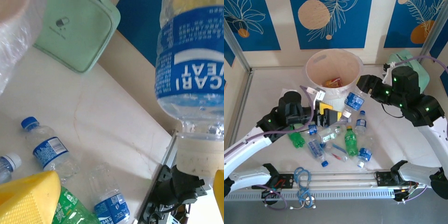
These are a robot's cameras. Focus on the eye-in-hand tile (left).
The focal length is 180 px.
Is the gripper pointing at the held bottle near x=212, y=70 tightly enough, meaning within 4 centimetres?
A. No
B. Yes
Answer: A
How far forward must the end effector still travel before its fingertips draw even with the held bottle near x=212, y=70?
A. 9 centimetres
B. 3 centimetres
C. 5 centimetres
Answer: B
